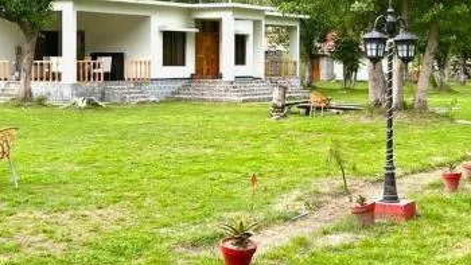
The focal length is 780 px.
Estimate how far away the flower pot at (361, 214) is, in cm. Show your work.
Opposite edges: (350, 214), (374, 214)
Actual size ~ 23.1 cm
Size in the image = 374 - 350 = 24 px
Distance from the camera = focal length * actual size / size in the image = 780 * 23.1 / 24 = 750.8 cm
